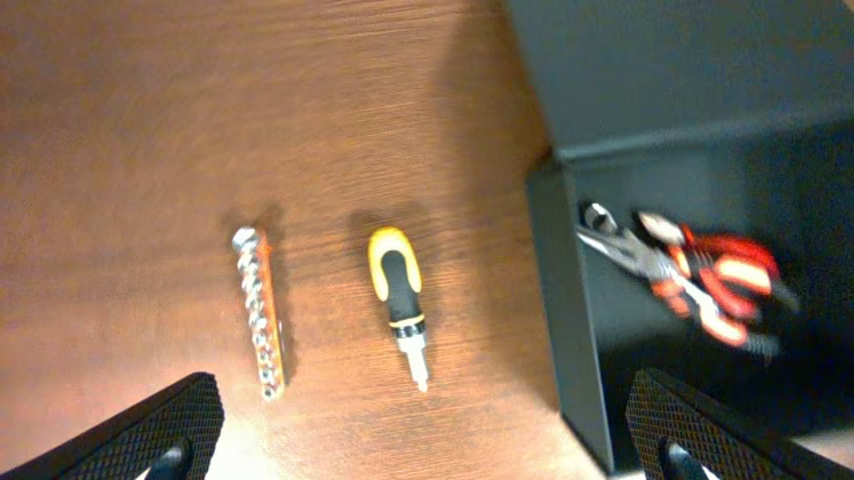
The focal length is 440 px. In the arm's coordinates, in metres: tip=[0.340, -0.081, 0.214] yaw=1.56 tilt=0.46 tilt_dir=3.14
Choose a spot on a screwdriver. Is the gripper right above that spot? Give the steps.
Screwdriver: at (395, 274)
Spot straight below the gripper: (428, 287)
Error right in the picture ≈ -0.022 m
Error up in the picture ≈ 0.012 m
Picture right, in the arm's axes = (cos(yaw), sin(yaw)) = (cos(1.56), sin(1.56)) = (0.011, 1.000)
Picture up, in the arm's axes = (-sin(yaw), cos(yaw)) = (-1.000, 0.011)
Move = error right * picture right + error up * picture up = -0.022 * (0.011, 1.000) + 0.012 * (-1.000, 0.011) = (-0.012, -0.022) m
Target = tip + move = (0.340, -0.081) + (-0.012, -0.022) = (0.328, -0.103) m
Length of the move = sqrt((-0.012)^2 + (-0.022)^2) = 0.025 m
Lined up (within 0.02 m)? 0.025 >= 0.02, so no
